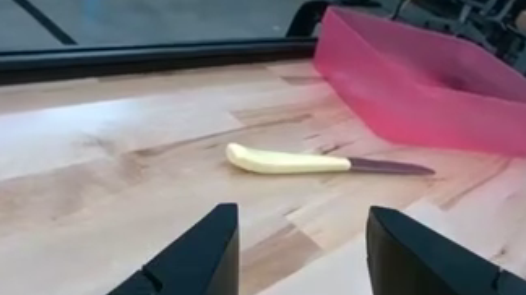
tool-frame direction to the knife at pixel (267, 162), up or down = down
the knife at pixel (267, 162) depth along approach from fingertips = 255 mm
